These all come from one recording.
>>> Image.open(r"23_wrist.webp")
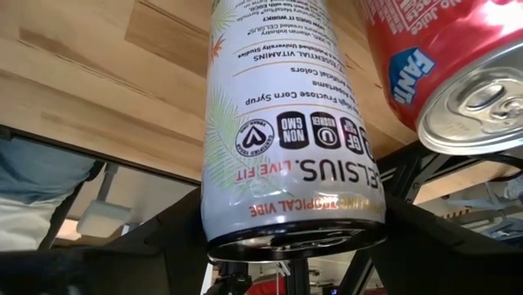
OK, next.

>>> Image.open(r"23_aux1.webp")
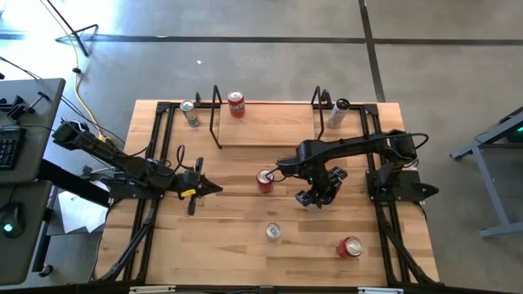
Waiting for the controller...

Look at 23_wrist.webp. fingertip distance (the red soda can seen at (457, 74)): 0.068 m
